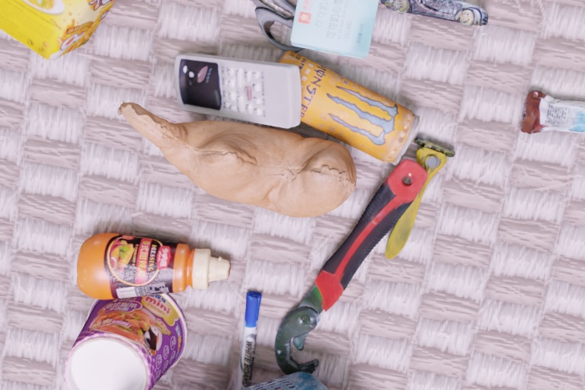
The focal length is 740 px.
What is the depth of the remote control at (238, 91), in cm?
69.6
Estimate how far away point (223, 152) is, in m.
0.65
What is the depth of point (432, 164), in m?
0.73
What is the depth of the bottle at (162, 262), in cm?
75.0
